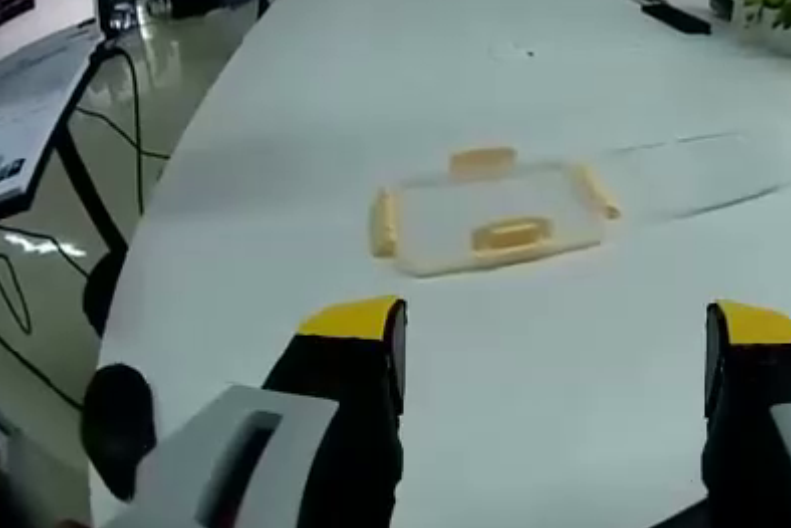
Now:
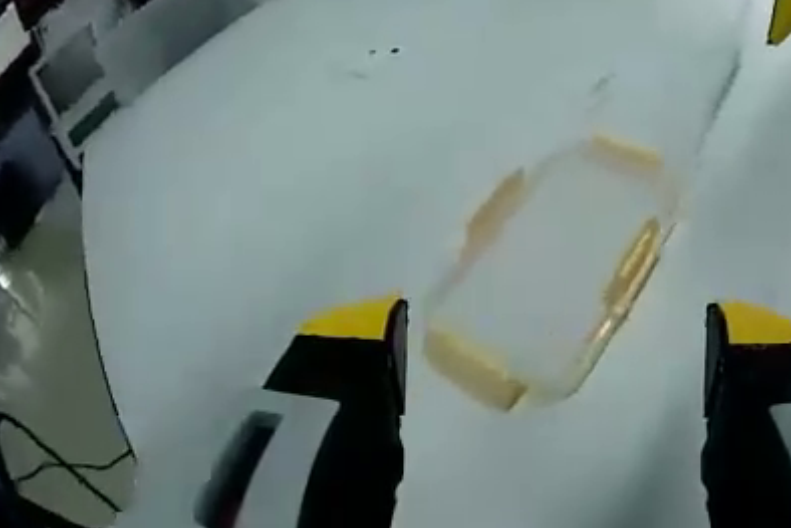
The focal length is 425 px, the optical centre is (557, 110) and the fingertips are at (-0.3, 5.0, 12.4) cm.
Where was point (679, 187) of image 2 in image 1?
[610, 233]
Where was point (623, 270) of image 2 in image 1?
[496, 230]
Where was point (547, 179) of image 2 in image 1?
[530, 176]
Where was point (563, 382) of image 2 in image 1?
[418, 269]
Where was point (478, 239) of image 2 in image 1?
[456, 173]
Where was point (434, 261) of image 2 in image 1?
[422, 172]
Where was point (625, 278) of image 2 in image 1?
[495, 237]
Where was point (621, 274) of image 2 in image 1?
[492, 231]
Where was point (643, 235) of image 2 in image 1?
[528, 223]
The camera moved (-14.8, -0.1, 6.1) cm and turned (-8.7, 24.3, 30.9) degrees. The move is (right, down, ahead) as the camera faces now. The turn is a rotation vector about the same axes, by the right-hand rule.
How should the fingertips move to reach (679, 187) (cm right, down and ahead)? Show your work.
Same point in image 1: (610, 233)
Lens distortion: small
Without the rotation = (610, 233) rotated by (8.7, -24.3, -30.9) degrees = (474, 173)
Disparity in x = 474 - 679 = -205 px
Pixels from centre = 474 - 557 = -83 px
Depth = (focal length · move right - pixels from centre · move ahead) / disparity = (425 · (-14.8) - (-83) · 6.1) / (-205) = (-6290 - (-506.3)) / (-205) = -5783.7 / (-205) = 28.2 cm
Right of the camera ≈ 8.4 cm
Down from the camera ≈ 5.3 cm
Offset = (right, down, depth) - fingertips = (8.4, 5.3, 28.2) - (-0.3, 5.0, 12.4) = (8.7, 0.3, 15.8) cm
Between the fingers? no
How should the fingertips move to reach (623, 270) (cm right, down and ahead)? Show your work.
Same point in image 1: (496, 230)
Lens distortion: small
Without the rotation = (496, 230) rotated by (8.7, -24.3, -30.9) degrees = (369, 242)
Disparity in x = 369 - 623 = -254 px
Pixels from centre = 369 - 557 = -188 px
Depth = (focal length · move right - pixels from centre · move ahead) / disparity = (425 · (-14.8) - (-188) · 6.1) / (-254) = (-6290 - (-1146.8)) / (-254) = -5143.2 / (-254) = 20.2 cm
Right of the camera ≈ 3.3 cm
Down from the camera ≈ 8.0 cm
Offset = (right, down, depth) - fingertips = (3.3, 8.0, 20.2) - (-0.3, 5.0, 12.4) = (3.6, 3.0, 7.8) cm
Between the fingers? no
